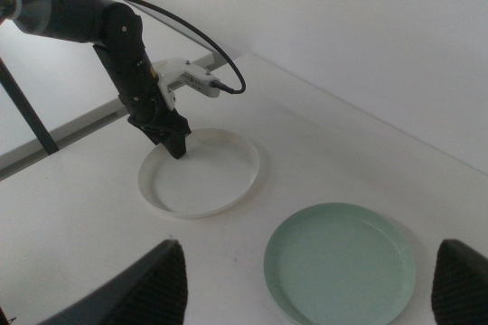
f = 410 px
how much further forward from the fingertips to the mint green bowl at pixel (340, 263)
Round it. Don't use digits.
thirty-five centimetres
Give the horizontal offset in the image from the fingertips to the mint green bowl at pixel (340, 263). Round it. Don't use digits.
six centimetres to the right
